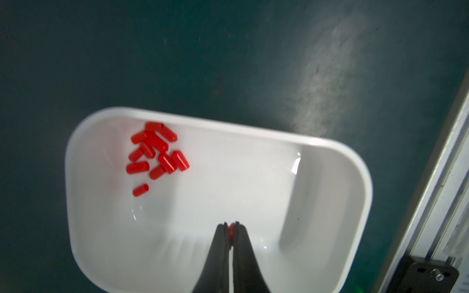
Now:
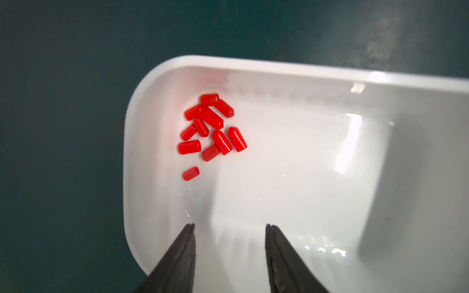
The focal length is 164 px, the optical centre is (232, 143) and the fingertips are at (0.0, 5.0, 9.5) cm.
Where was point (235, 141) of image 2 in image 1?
[179, 162]
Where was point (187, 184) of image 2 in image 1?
[137, 200]
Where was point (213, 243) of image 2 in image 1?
[163, 247]
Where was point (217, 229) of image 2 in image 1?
[167, 234]
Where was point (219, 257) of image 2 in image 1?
[168, 257]
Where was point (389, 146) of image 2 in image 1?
[297, 171]
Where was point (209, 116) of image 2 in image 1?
[154, 140]
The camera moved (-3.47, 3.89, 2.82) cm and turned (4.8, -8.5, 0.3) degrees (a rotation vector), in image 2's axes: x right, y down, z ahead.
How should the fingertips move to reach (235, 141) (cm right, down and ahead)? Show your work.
Same point in image 1: (179, 162)
Lens distortion: small
Corrected for the turn = (179, 162) rotated by (-4.8, 8.5, -0.3) degrees = (204, 175)
Parallax in y = 175 − 141 = 34 px
Pixels from centre = 175 − 143 = 32 px
Depth = (focal length × move down − pixels from centre × move ahead) / parallax = (164 × 3.89 − 32 × 2.82) / 34 = (637.96 − 90.24) / 34 = 547.72 / 34 = 16.1 cm
Right of the camera = (x − centre x) × depth / focal length = (235 − 232) × 16.1 / 164 = 0.3 cm
Down from the camera = (y − centre y) × depth / focal length = (141 − 143) × 16.1 / 164 = -0.2 cm
Offset = (right, down, depth) − fingertips = (0.3, -0.2, 16.1) − (0.0, 5.0, 9.5) = (0.3, -5.2, 6.6) cm
Is that point where the fingertips would close? no
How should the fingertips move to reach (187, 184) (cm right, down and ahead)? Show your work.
Same point in image 1: (137, 200)
Lens distortion: small, but non-square pixels can throw off triangulation
Estimated depth ≈ 18.0 cm
Right of the camera ≈ -5.0 cm
Down from the camera ≈ 4.2 cm
Offset = (right, down, depth) − fingertips = (-5.0, 4.2, 18.0) − (0.0, 5.0, 9.5) = (-5.0, -0.8, 8.5) cm
Is that point where the fingertips would close? no
